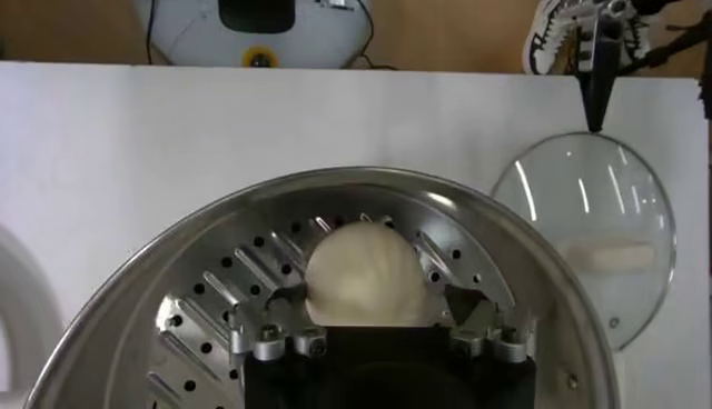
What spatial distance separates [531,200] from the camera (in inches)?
17.34

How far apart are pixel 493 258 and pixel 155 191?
0.311 metres

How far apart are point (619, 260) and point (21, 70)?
611mm

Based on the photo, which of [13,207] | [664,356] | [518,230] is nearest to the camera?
[518,230]

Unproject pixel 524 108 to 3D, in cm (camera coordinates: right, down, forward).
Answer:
(19.9, -11.9, 44.0)

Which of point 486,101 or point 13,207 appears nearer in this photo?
point 13,207

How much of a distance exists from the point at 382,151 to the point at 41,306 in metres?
0.357

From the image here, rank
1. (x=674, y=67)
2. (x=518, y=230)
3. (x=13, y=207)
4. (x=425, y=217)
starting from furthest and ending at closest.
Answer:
(x=674, y=67), (x=13, y=207), (x=425, y=217), (x=518, y=230)

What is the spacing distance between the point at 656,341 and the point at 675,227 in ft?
0.507

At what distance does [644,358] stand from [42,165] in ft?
2.372

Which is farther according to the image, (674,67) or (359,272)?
(674,67)

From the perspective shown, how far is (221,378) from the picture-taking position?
228 millimetres

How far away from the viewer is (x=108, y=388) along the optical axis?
19.9cm

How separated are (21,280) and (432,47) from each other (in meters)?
1.171

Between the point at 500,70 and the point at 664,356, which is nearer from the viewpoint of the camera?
the point at 664,356

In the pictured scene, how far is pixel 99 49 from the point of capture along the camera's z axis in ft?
3.397

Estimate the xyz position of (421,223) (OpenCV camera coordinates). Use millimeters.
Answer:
(42, 12, 254)

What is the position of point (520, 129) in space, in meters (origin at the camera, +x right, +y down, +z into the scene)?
(0.193, -0.093, 0.439)

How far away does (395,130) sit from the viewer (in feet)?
1.327

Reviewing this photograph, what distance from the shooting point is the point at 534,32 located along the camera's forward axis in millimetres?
1237

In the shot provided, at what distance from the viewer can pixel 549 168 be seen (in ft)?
1.461

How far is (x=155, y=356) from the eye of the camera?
0.718ft

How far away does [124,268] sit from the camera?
0.146 metres
